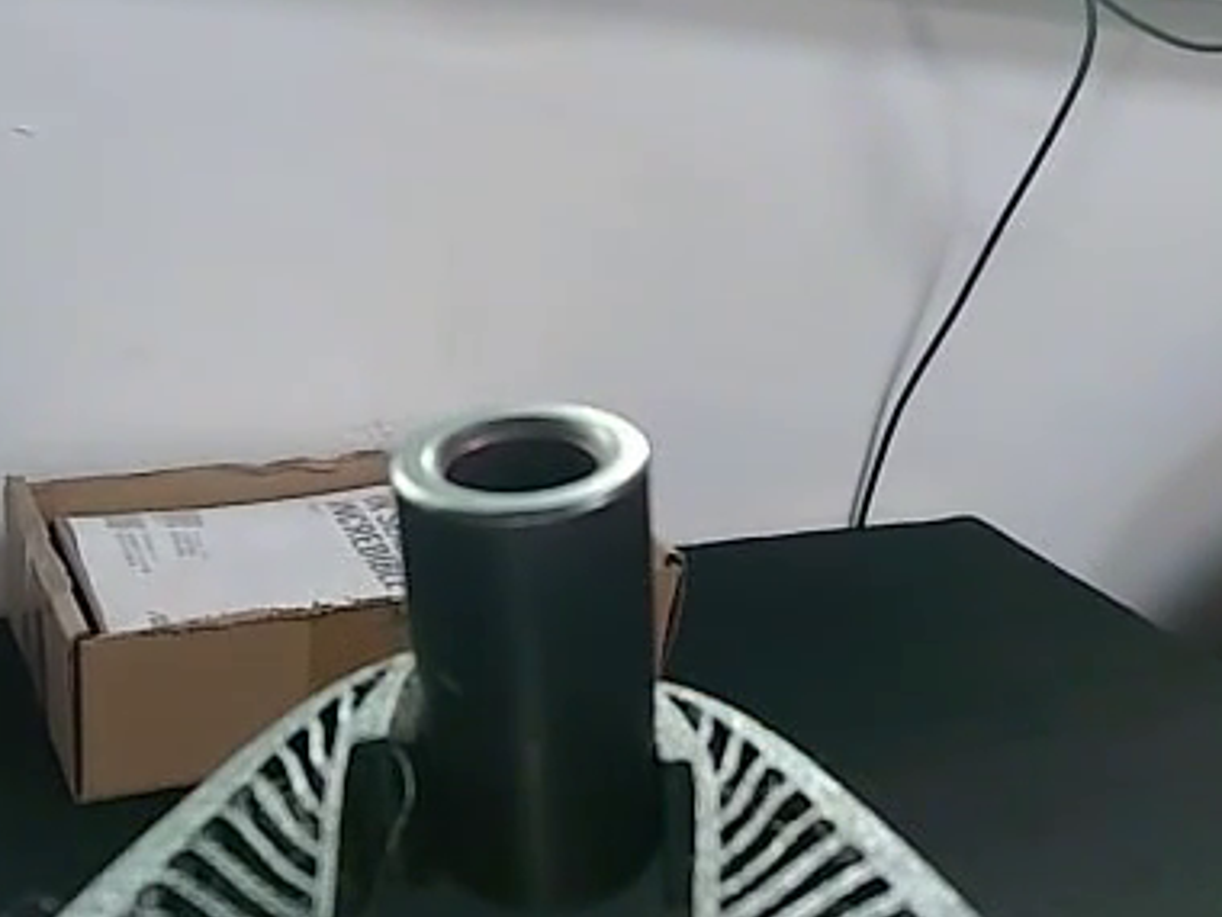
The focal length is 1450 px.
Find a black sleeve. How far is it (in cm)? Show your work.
Position in the image: (522, 635)
Edges: (519, 414), (537, 906)
Span in pixels = √((537 - 519)² + (906 - 414)²) = 492 px
Actual span ≈ 4.2 cm
Distance from the camera = focal length × actual span / span in pixels = 1450 × 4.2 / 492 = 12.4 cm
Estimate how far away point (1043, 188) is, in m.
0.627
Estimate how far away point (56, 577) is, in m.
0.399
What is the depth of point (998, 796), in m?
0.454
